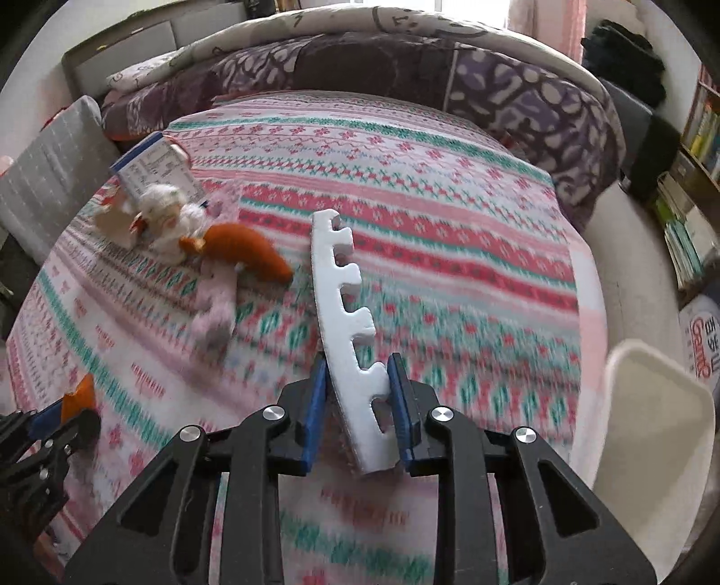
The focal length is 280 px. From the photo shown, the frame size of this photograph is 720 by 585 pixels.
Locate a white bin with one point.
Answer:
(653, 432)

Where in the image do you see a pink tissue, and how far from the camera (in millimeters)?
[214,302], 138 millimeters

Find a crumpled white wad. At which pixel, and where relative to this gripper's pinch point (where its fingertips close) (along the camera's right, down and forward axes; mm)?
(167, 216), offset (-136, -91, 25)

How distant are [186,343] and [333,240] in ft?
0.349

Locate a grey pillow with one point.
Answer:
[50, 180]

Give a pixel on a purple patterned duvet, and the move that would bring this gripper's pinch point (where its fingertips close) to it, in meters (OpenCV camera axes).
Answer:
(360, 68), offset (0.000, -0.392, 0.199)

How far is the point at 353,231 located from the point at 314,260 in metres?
0.044

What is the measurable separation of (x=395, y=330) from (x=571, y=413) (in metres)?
0.109

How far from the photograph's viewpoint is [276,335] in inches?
5.53

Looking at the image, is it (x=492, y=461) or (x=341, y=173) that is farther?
(x=341, y=173)

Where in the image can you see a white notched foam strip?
[341,314]

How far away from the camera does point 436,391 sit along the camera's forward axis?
12.0 cm

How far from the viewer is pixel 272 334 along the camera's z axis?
14.1 centimetres

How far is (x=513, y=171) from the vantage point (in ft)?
0.703

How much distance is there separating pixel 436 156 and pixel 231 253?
0.189 metres

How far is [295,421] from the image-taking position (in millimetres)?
74

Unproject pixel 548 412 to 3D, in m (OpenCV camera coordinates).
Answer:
(0.095, 0.060, 0.107)

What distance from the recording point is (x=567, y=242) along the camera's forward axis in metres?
0.169

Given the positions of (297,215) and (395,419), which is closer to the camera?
(395,419)

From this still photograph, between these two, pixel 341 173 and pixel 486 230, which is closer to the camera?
pixel 486 230

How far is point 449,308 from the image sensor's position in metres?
0.143

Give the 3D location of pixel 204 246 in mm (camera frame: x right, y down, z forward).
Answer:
(-96, -30, 151)

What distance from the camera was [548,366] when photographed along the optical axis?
0.120 meters
